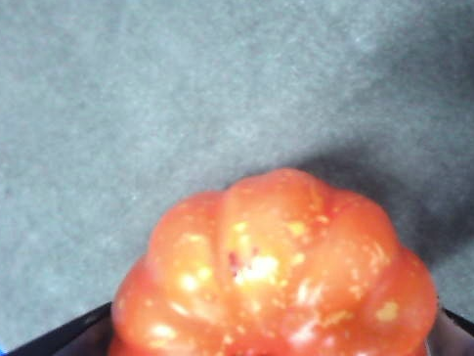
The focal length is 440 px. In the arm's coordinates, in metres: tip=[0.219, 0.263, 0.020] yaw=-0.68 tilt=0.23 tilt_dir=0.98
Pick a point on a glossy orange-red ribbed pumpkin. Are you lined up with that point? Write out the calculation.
Glossy orange-red ribbed pumpkin: at (271, 310)
Where the gripper would land: (274, 314)
Gap right in the picture ≈ 0.000 m
Gap up in the picture ≈ 0.016 m
Picture right, in the arm's axes = (cos(yaw), sin(yaw)) = (cos(-0.68), sin(-0.68)) = (0.778, -0.629)
Picture up, in the arm's axes = (-sin(yaw), cos(yaw)) = (0.629, 0.778)
Move = gap right · picture right + gap up · picture up = 0.000 · (0.778, -0.629) + 0.016 · (0.629, 0.778) = (0.010, 0.012) m
Target = tip + move = (0.219, 0.263) + (0.010, 0.012) = (0.229, 0.275) m
Distance to move = √(0.010² + 0.012²) = 0.016 m
Lined up (within 0.02 m)? 0.016 < 0.02, so yes
